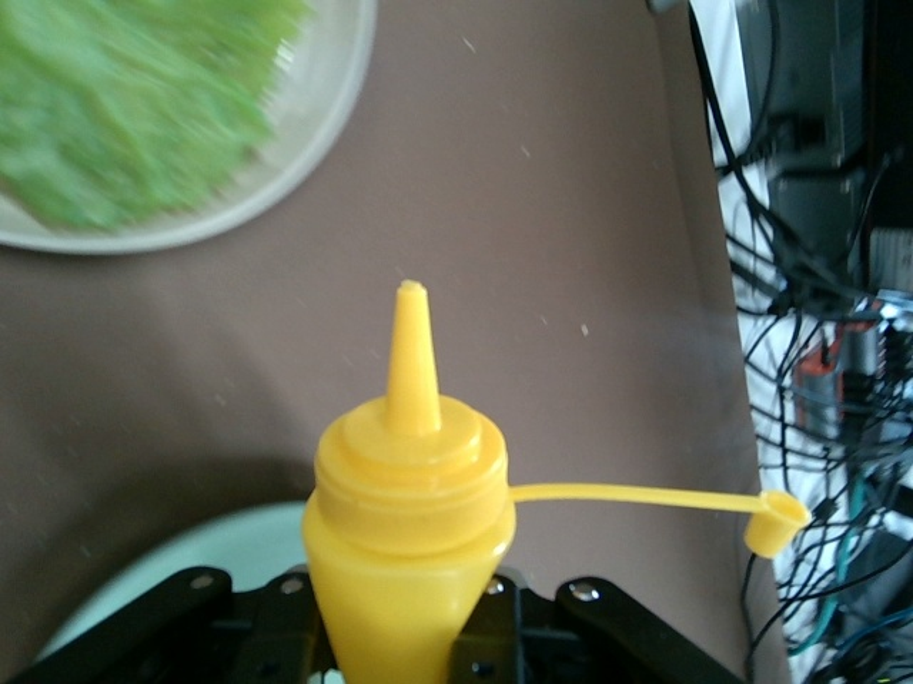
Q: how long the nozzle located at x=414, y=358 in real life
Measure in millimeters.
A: Approx. 28 millimeters.
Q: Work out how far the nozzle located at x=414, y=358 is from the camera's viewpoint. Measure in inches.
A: Approx. 3.9 inches.
